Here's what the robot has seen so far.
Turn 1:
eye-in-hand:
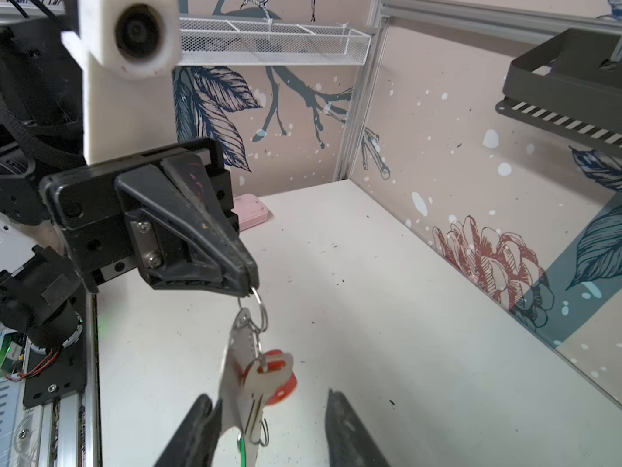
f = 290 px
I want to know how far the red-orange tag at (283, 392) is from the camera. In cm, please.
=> 14.1 cm
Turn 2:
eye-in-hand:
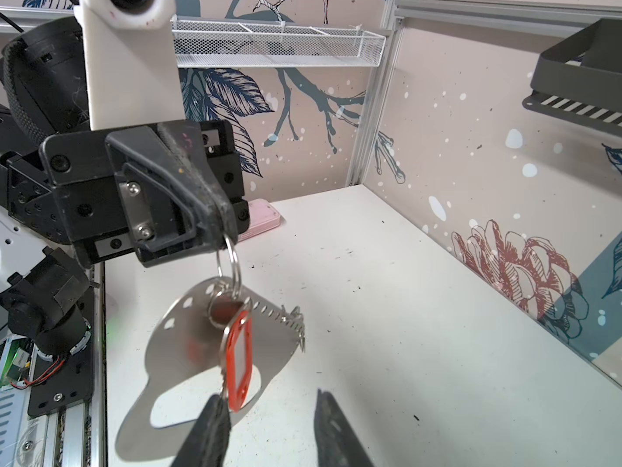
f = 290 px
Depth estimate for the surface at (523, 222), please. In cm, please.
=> 63.0 cm
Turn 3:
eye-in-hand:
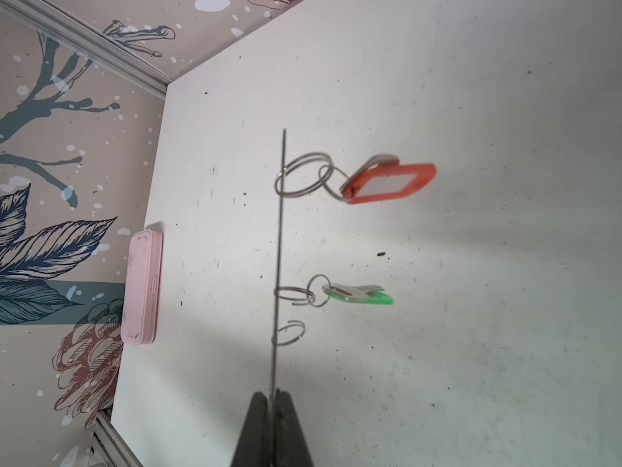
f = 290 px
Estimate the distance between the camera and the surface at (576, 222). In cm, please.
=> 22.6 cm
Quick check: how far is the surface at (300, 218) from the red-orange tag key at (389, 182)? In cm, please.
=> 11.1 cm
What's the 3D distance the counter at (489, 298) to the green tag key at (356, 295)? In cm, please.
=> 10.9 cm
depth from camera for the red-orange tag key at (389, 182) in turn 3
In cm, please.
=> 30.4 cm
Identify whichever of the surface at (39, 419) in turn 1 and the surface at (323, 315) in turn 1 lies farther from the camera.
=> the surface at (323, 315) in turn 1
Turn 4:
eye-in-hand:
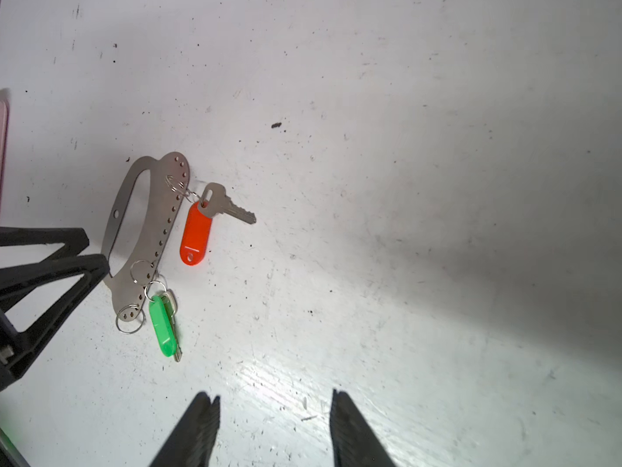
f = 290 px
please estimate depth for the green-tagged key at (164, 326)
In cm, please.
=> 22.5 cm
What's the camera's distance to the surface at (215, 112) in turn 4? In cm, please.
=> 23.1 cm
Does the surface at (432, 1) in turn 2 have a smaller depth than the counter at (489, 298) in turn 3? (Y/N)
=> N
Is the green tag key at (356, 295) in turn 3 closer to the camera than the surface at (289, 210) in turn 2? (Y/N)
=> Y
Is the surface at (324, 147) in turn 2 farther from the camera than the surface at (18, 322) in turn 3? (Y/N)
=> Y
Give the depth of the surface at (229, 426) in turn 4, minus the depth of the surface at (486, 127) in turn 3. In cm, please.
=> -6.1 cm
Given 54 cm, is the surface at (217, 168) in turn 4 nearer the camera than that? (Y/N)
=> Y
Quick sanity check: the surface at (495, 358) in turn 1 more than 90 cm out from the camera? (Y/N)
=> N
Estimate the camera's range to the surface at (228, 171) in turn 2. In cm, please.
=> 18.2 cm
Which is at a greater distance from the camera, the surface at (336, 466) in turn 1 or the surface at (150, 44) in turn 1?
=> the surface at (150, 44) in turn 1
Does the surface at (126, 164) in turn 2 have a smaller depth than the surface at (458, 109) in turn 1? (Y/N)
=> Y
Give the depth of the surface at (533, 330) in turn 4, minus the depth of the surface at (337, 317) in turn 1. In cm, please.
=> -39.0 cm
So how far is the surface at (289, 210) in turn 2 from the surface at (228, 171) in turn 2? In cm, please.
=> 58.2 cm
